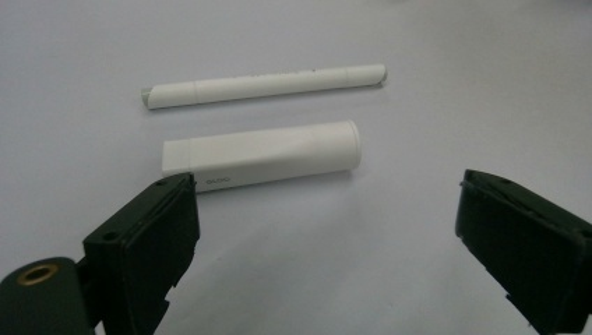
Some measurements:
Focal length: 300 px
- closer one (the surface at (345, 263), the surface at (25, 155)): the surface at (345, 263)
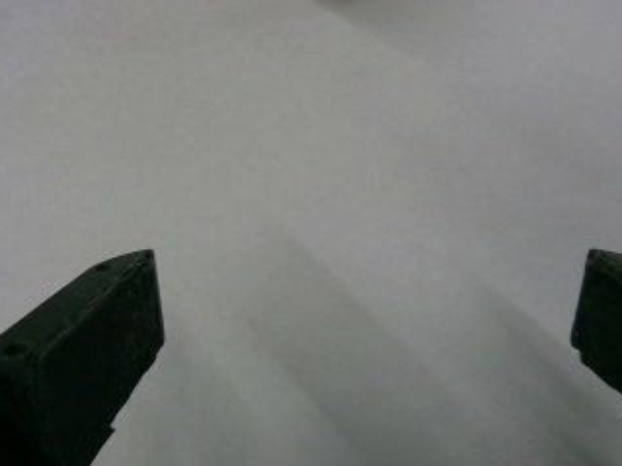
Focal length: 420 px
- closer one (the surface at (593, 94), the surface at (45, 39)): the surface at (593, 94)
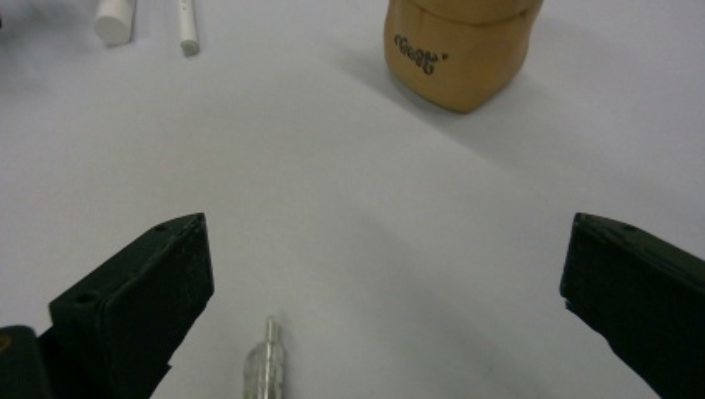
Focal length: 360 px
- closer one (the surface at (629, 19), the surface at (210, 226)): the surface at (210, 226)
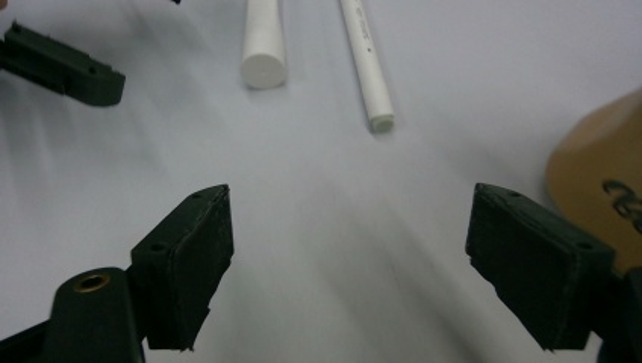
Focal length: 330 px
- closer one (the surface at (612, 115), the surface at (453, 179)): the surface at (612, 115)
